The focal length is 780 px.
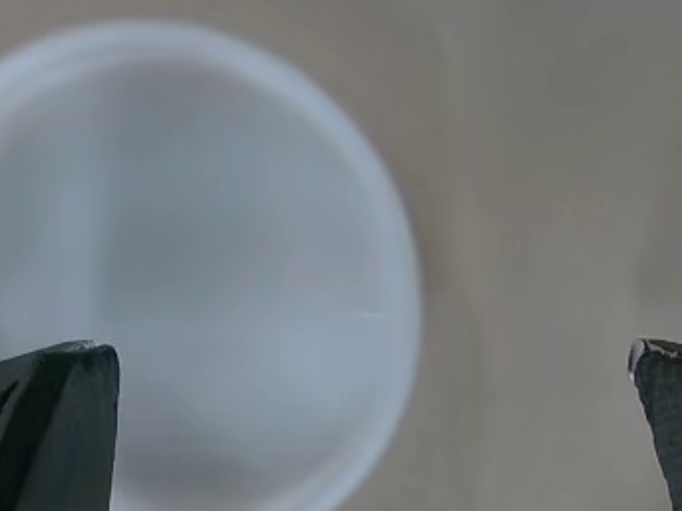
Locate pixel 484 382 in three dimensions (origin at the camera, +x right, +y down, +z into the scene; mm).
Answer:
(20, 18, 111)

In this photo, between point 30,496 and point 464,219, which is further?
point 464,219

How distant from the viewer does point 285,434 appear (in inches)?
4.25

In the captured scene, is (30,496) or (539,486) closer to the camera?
(30,496)

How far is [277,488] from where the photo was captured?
109 millimetres

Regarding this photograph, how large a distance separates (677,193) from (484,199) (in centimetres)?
2.8

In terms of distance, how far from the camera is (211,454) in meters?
0.107

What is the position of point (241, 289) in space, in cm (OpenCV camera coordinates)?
(-1.4, 0.5, 10.6)

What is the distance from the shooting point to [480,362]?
111 millimetres

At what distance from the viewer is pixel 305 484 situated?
10.9 cm

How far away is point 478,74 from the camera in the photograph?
0.109 meters

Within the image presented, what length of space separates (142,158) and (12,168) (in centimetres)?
1.7

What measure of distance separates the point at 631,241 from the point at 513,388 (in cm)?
2.7

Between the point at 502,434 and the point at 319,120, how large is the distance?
52 millimetres

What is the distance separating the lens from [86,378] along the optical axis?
8.2cm

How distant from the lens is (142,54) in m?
0.101

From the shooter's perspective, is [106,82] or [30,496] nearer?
[30,496]

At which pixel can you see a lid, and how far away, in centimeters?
(150, 289), 10.5 centimeters
